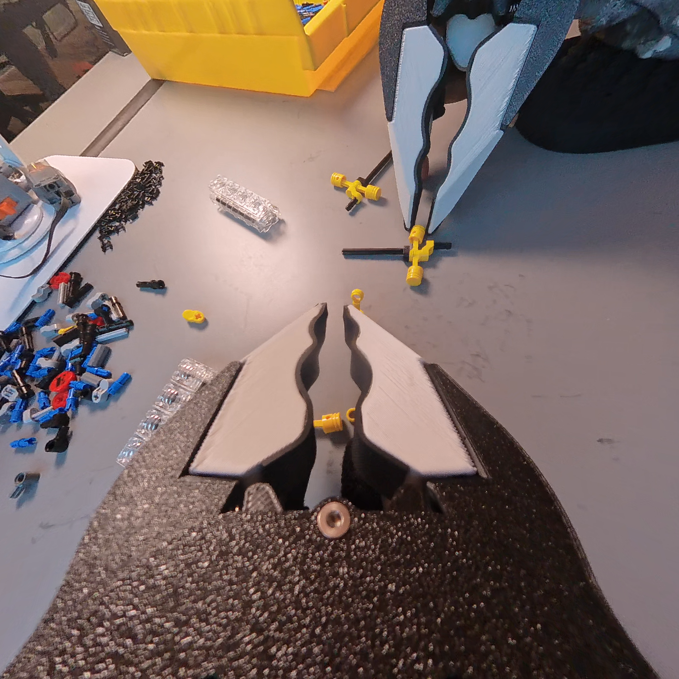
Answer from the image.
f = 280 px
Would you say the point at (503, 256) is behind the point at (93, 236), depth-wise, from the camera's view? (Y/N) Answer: N
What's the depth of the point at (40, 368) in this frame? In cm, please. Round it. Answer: 21 centimeters, roughly.
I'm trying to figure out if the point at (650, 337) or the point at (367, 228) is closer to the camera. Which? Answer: Should be the point at (650, 337).
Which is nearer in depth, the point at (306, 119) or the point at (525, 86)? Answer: Looks like the point at (525, 86).
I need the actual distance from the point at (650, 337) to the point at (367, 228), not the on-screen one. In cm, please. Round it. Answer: Close to 18 centimeters.
